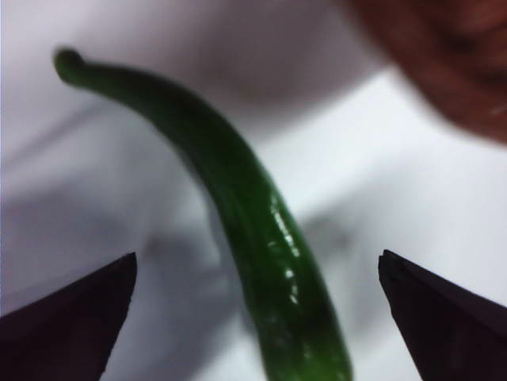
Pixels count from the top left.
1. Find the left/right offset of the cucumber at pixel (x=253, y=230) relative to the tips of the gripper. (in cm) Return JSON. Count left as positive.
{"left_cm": 0.2}
